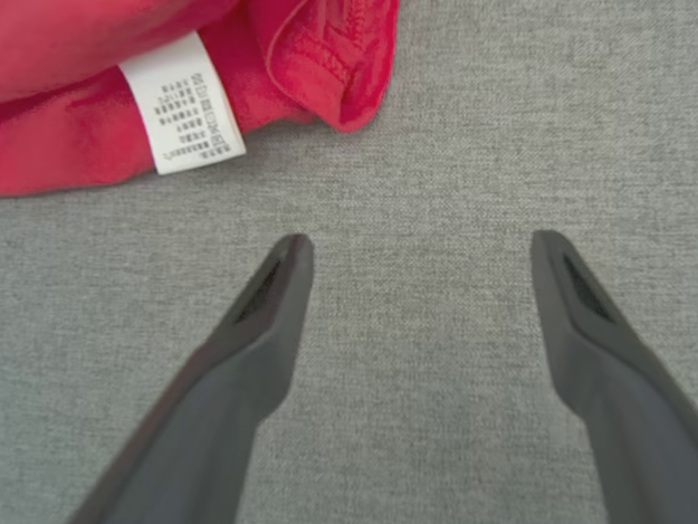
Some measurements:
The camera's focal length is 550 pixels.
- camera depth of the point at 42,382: 6.9 inches
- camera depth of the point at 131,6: 5.0 inches
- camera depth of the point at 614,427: 2.8 inches
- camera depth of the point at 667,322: 5.3 inches
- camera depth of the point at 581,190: 5.5 inches
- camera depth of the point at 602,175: 5.5 inches
